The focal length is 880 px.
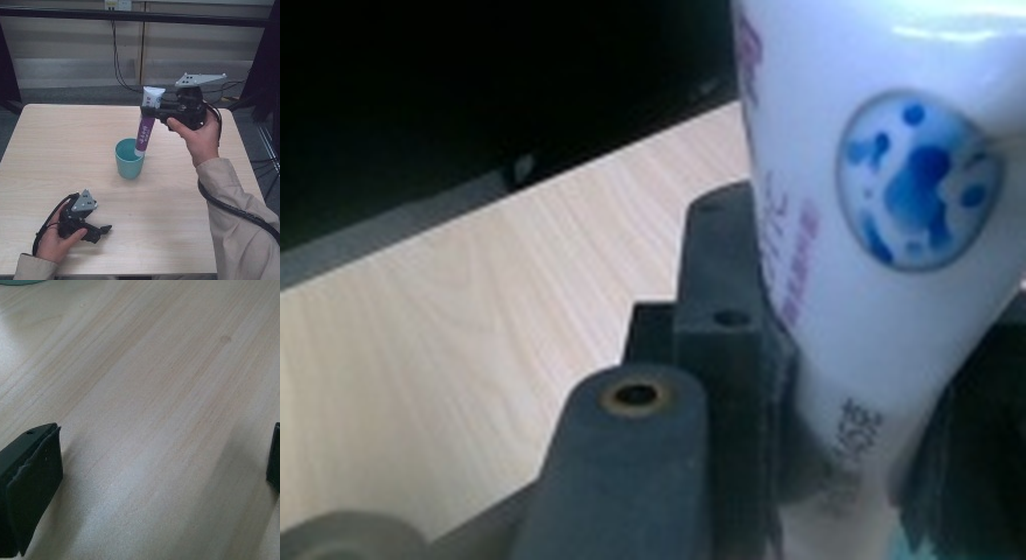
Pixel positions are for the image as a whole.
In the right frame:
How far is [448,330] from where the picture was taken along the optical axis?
0.518 m

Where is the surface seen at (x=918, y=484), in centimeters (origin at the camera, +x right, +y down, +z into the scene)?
(2.7, 2.1, 8.9)

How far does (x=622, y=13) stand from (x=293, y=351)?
1.416 ft

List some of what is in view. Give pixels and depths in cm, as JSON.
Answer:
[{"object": "tube", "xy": [898, 205], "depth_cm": 6.0}]

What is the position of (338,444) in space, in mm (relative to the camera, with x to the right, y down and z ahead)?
(-158, 82, 472)

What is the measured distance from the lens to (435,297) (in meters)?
0.539

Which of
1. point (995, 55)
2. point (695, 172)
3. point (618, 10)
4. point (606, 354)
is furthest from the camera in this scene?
point (618, 10)

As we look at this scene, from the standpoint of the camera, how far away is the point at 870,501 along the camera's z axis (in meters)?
0.089

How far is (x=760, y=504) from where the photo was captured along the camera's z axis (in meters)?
0.085

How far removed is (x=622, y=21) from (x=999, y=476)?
2.533 ft

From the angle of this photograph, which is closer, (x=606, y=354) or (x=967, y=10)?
(x=967, y=10)

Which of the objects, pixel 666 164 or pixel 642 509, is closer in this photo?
pixel 642 509

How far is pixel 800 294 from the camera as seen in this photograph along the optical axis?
7.4cm

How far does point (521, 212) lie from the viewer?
58.6 cm

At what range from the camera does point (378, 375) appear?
1.646ft

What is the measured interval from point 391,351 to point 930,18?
1.616ft

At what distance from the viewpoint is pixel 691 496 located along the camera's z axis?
0.209 feet
